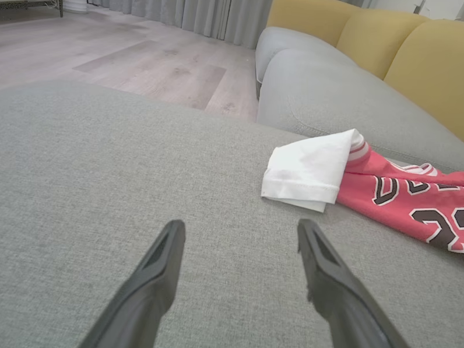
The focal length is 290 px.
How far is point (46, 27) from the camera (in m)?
1.967
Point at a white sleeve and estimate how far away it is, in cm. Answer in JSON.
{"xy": [306, 169], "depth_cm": 25.3}
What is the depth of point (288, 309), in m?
0.179
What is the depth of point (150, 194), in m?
0.228
